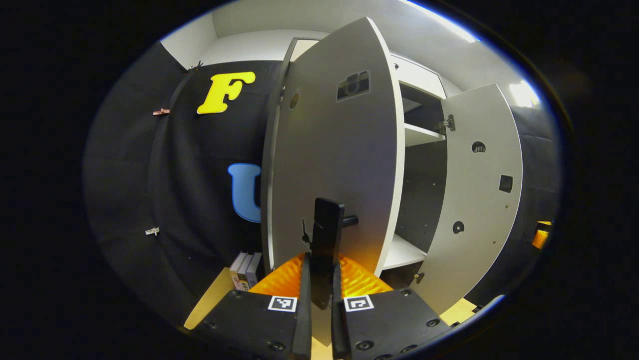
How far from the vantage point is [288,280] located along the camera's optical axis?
0.264 ft

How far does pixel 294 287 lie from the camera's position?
0.234 ft

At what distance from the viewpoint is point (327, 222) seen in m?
0.101

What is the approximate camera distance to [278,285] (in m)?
0.073

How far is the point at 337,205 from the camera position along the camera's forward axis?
0.096m

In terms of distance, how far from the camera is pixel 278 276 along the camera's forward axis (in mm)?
85

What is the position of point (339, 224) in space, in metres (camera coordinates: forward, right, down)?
(0.096, 0.010, 0.029)

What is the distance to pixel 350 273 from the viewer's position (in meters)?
0.090

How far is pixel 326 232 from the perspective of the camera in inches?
4.01

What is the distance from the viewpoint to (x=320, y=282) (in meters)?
0.101
